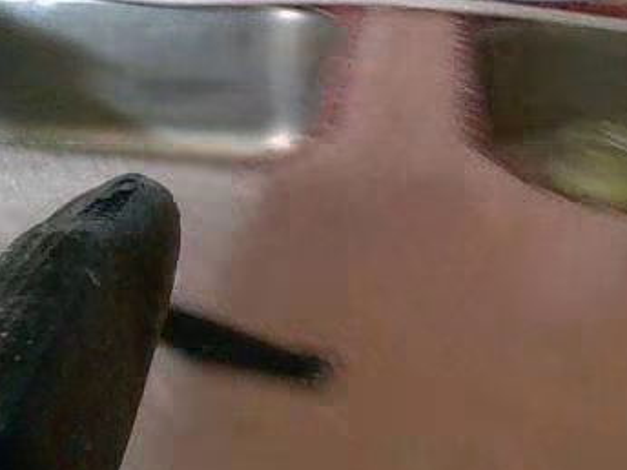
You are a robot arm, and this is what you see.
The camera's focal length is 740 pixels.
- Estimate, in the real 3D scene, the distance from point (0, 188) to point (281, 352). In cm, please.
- Approximately 12.5 cm.
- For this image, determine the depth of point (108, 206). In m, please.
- That's 0.091 m.
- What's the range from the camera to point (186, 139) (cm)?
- 66.5 cm or so.
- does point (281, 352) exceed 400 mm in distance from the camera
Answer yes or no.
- No.
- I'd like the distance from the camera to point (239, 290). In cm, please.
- Around 25.3 cm.
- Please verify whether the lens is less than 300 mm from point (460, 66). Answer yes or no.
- No.
